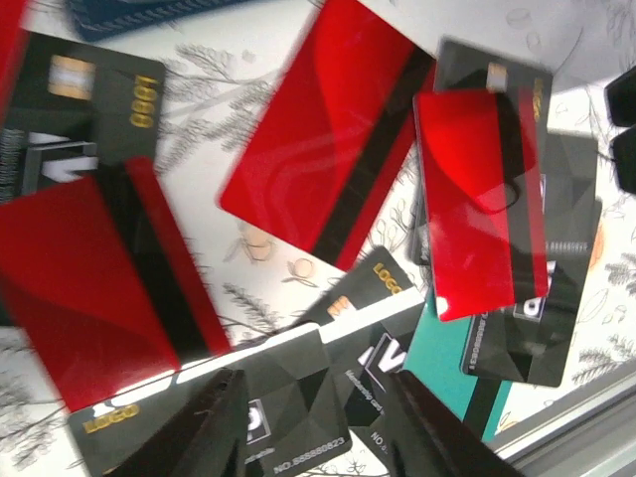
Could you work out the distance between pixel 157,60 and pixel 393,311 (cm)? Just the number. 11.7
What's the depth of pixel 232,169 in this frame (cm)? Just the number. 13.9
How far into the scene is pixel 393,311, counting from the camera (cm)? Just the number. 16.3
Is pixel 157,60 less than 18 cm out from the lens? Yes.
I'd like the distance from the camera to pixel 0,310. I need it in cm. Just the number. 12.2
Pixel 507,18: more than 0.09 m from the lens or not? Yes.
